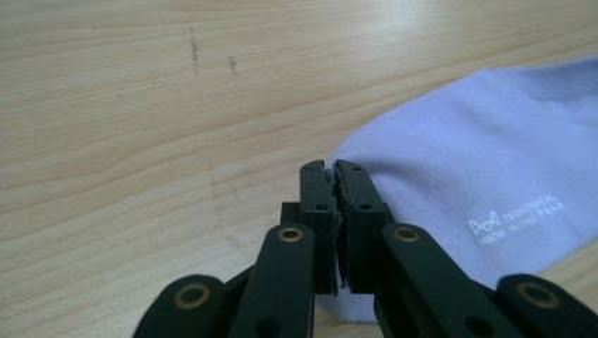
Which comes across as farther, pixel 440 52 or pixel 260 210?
pixel 440 52

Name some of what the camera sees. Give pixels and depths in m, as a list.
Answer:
- sock (478, 162): 0.116 m

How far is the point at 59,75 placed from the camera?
0.17 meters

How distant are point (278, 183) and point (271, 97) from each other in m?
0.05

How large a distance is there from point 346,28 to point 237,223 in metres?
0.14

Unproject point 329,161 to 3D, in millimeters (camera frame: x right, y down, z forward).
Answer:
(13, -3, 129)

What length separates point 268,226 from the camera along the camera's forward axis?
0.13m

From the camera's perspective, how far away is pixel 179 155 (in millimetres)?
149

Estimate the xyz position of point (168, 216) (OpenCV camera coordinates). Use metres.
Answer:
(-0.058, 0.021, 0.135)

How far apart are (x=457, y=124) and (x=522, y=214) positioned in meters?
0.04

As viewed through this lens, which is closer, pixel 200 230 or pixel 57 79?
pixel 200 230

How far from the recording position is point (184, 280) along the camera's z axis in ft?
0.20

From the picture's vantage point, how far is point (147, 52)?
0.18 meters

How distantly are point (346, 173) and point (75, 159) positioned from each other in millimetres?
136

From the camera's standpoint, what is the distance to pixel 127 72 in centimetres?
17.5

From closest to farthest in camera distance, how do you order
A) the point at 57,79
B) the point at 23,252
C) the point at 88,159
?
the point at 23,252, the point at 88,159, the point at 57,79

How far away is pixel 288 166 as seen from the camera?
146mm

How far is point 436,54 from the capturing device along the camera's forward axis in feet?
0.58
